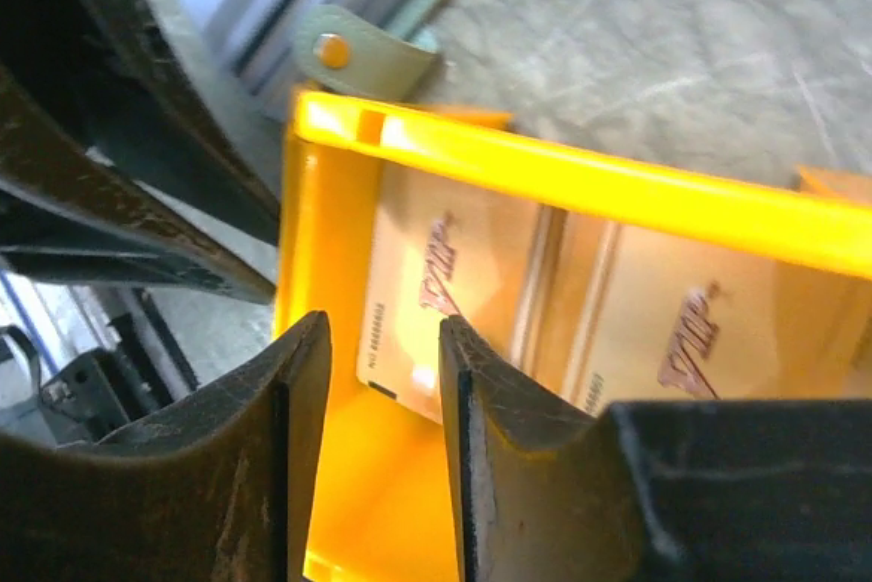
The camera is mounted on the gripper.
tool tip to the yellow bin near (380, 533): 61 millimeters
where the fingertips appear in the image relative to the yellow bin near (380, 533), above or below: above
